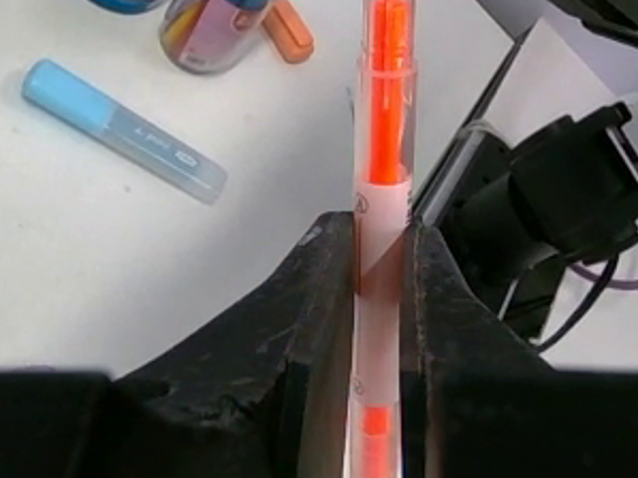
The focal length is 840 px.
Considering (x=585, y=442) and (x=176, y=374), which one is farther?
(x=176, y=374)

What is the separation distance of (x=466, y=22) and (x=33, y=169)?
41.7cm

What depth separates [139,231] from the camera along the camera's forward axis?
45.4 centimetres

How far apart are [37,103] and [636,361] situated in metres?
0.477

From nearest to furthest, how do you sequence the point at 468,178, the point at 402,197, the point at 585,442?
the point at 585,442 → the point at 402,197 → the point at 468,178

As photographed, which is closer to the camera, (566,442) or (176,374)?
(566,442)

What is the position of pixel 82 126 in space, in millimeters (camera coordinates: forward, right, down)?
(451, -123, -60)

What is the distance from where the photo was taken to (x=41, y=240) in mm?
422

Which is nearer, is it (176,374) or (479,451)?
(479,451)

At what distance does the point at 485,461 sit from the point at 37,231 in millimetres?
413

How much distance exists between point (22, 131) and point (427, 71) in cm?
32.7

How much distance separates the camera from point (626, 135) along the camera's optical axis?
46.6cm

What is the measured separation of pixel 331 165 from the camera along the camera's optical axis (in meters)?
0.551

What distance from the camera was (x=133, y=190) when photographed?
0.460m

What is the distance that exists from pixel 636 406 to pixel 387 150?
0.104 meters

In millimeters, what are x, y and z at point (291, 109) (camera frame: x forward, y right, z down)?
(551, -18, -85)

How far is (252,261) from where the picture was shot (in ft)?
1.595

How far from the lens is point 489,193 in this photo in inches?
21.35

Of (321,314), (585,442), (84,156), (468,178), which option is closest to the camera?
(585,442)

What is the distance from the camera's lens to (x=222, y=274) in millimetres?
472

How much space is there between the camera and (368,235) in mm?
141

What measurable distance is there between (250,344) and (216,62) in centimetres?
43.7

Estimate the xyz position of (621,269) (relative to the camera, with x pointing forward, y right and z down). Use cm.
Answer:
(68.8, 25.4, 2.6)
